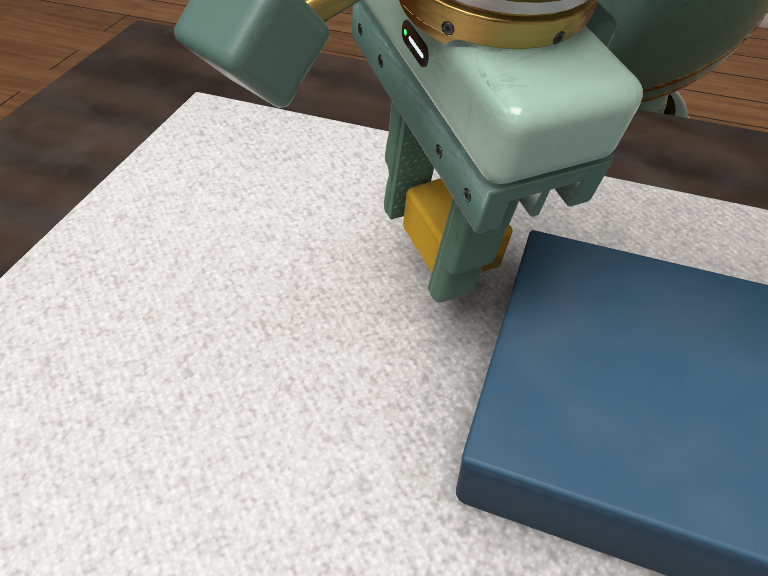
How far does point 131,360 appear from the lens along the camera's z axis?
299mm

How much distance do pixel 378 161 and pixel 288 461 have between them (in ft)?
0.718

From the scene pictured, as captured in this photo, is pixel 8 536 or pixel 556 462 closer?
pixel 556 462

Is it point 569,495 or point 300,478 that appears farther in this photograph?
point 300,478

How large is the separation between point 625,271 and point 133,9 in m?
2.480

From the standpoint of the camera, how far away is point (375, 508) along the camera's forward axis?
0.249 meters

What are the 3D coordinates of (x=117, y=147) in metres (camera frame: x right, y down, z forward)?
(-0.194, -0.102, 0.429)

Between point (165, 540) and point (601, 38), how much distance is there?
0.829ft

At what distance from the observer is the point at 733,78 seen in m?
1.873

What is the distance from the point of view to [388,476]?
25.8 centimetres

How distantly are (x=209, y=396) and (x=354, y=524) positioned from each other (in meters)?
0.095

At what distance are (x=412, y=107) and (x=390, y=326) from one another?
5.27 inches

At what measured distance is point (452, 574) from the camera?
0.761ft

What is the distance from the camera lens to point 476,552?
0.237m

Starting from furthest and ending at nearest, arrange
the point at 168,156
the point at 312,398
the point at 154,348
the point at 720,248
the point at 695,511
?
the point at 168,156
the point at 720,248
the point at 154,348
the point at 312,398
the point at 695,511

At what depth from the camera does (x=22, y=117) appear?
45.5 cm

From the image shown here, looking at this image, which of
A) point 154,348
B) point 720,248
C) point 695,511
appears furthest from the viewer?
point 720,248

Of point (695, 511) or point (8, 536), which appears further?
point (8, 536)

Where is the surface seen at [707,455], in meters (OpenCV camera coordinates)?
(0.119, 0.061, 0.216)

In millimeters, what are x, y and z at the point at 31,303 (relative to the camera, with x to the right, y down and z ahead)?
(-195, 9, 325)

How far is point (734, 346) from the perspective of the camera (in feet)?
0.810

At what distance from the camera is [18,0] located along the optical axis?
231.2 cm

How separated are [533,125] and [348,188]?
23.8 centimetres
